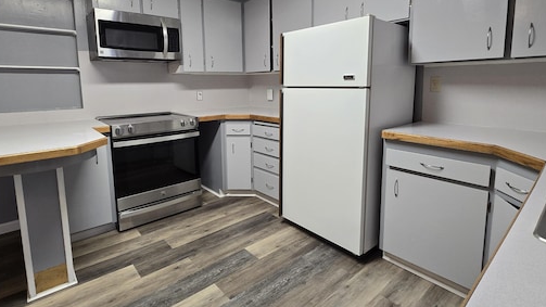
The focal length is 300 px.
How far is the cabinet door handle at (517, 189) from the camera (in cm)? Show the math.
Edges: (505, 183), (528, 193)
Real size ≈ 11.9 cm
Size in the image = sqrt((528 - 505)^2 + (193 - 183)^2) = 25 px
Distance = focal length * real size / size in the image = 300 * 11.9 / 25 = 142.8 cm
